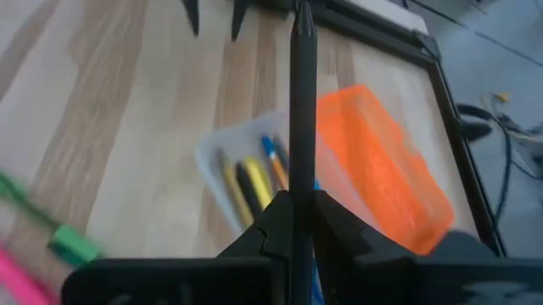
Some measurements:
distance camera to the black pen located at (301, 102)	4 inches.
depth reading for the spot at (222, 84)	13 inches.
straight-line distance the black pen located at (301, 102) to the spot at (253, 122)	7 inches.
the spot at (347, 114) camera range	15 inches.
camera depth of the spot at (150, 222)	9 inches.
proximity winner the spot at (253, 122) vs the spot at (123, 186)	The spot at (123, 186).
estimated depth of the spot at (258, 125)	11 inches.
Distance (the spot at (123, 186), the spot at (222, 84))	6 inches.
